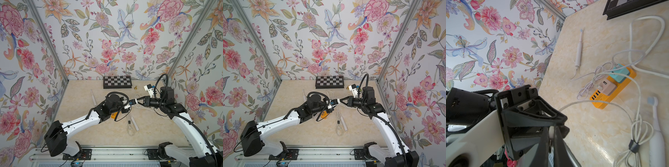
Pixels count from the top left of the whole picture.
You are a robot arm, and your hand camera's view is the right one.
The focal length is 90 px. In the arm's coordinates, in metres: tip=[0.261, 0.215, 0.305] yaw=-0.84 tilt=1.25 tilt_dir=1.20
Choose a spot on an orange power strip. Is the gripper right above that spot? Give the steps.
Orange power strip: pixel (617, 91)
Going straight down, the gripper lands at: (642, 139)
Offset right in the image ≈ -0.011 m
Offset up in the image ≈ 0.124 m
Image right, in the arm's axes = (cos(yaw), sin(yaw)) = (cos(-0.84), sin(-0.84)) = (0.667, -0.745)
Image up, in the arm's axes = (-sin(yaw), cos(yaw)) = (0.745, 0.667)
Move = offset right × image right + offset up × image up = -0.011 × (0.667, -0.745) + 0.124 × (0.745, 0.667) = (0.085, 0.091) m
Target = tip + move = (0.261, 0.215) + (0.085, 0.091) = (0.346, 0.306) m
Length of the move = √(0.085² + 0.091²) = 0.125 m
Lined up (within 0.02 m)? 0.125 ≥ 0.02, so no
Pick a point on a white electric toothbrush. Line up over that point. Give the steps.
White electric toothbrush: pixel (656, 139)
Going straight down, the gripper lands at: (642, 139)
Offset right in the image ≈ 0.028 m
Offset up in the image ≈ 0.000 m
Image right, in the arm's axes = (cos(yaw), sin(yaw)) = (cos(-0.84), sin(-0.84)) = (0.667, -0.745)
Image up, in the arm's axes = (-sin(yaw), cos(yaw)) = (0.745, 0.667)
Move = offset right × image right + offset up × image up = 0.028 × (0.667, -0.745) + 0.000 × (0.745, 0.667) = (0.019, -0.021) m
Target = tip + move = (0.261, 0.215) + (0.019, -0.021) = (0.280, 0.194) m
Length of the move = √(0.019² + (-0.021)²) = 0.028 m
Lined up before moving (within 0.02 m)? 0.028 ≥ 0.02, so no
